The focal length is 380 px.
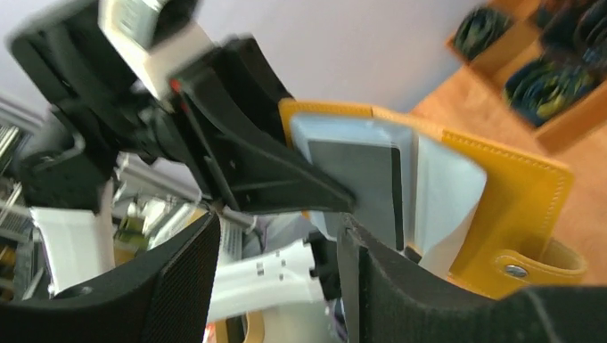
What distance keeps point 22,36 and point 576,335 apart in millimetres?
316

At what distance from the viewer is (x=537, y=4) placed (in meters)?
0.56

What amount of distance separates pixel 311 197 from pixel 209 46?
115 millimetres

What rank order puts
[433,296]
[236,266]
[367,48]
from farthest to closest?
1. [367,48]
2. [236,266]
3. [433,296]

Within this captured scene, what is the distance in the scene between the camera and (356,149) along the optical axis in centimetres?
21.2

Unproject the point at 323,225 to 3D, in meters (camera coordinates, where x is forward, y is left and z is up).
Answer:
(0.263, -0.013, -0.037)

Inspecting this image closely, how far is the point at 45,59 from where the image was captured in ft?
0.84

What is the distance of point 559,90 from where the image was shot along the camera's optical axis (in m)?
0.45

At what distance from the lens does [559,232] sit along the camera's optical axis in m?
0.42

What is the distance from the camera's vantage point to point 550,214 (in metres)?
0.18

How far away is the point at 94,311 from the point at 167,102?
0.598 ft

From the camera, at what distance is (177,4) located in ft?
0.66

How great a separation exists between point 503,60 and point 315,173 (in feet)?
1.51

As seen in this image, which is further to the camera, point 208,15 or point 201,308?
point 208,15

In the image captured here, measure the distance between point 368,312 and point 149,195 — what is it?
726 mm

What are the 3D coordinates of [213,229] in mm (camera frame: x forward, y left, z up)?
(129, 30, -20)

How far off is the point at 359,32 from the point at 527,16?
9.57 inches

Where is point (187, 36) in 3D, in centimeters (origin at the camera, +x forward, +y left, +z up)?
(22.9, 7.0, 8.2)

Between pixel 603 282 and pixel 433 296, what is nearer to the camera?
pixel 433 296

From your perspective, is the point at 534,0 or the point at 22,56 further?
the point at 534,0

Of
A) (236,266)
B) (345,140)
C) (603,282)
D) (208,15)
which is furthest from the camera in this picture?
(208,15)

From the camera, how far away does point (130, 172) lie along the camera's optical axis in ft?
2.28

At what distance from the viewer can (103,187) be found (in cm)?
32.0
